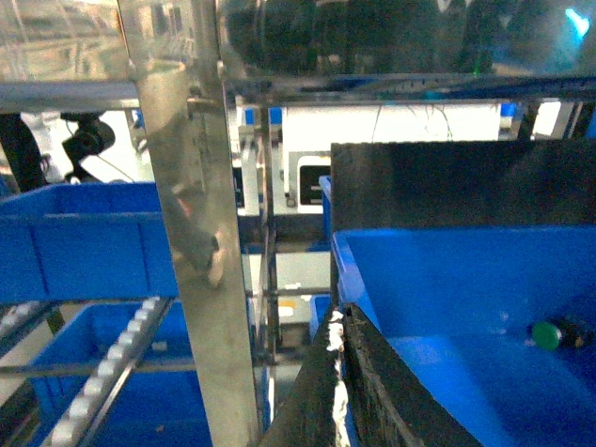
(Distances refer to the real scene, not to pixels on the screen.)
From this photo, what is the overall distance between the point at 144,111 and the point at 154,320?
0.597m

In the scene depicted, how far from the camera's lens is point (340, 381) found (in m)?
0.072

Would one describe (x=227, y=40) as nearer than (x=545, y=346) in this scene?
Yes

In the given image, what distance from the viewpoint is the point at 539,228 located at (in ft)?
1.635

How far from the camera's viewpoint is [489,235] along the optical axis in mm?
497

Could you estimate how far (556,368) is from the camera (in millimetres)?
483

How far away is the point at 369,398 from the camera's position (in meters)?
0.075

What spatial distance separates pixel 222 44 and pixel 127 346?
22.12 inches

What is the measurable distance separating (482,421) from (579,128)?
778 millimetres

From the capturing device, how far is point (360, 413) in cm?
8.4

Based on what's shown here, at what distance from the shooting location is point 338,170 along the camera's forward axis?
19.03 inches

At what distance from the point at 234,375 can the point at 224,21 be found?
19.2cm

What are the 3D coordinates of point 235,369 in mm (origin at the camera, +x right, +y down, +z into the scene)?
(-38, 90, 232)

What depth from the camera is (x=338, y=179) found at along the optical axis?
487 mm

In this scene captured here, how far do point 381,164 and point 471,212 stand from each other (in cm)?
14.1

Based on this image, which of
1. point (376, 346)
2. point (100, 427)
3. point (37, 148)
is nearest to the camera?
point (376, 346)

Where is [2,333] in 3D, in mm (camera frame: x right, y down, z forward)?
(-493, 185, 641)

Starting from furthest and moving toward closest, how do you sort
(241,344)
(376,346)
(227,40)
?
(241,344)
(227,40)
(376,346)

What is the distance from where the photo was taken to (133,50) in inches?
5.88

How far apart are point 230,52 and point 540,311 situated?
0.577m

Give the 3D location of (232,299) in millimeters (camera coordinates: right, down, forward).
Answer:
(-36, 42, 208)

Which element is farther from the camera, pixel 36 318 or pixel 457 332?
pixel 36 318
